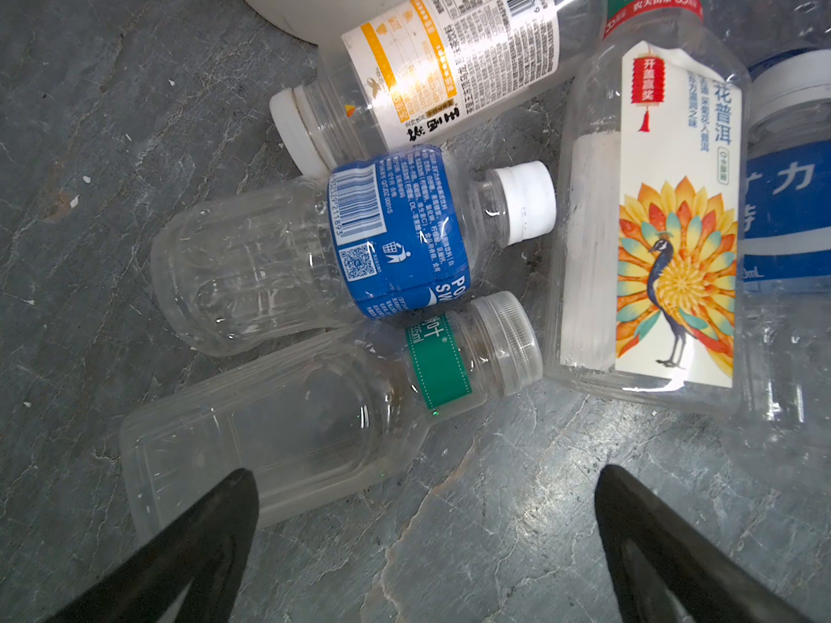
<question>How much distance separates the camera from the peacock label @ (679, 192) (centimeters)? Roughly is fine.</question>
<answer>It's 12 centimeters away.</answer>
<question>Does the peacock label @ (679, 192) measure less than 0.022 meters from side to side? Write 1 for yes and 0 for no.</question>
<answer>0</answer>
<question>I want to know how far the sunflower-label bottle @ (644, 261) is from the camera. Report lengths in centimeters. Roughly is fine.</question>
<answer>The camera is 12 centimeters from the sunflower-label bottle @ (644, 261).</answer>
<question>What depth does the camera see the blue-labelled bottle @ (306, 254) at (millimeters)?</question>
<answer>Approximately 132 millimeters.</answer>
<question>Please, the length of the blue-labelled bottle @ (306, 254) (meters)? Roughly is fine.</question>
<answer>It comes to about 0.16 meters.</answer>
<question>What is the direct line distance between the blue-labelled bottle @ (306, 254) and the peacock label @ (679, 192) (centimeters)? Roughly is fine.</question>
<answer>Estimated: 13 centimeters.</answer>
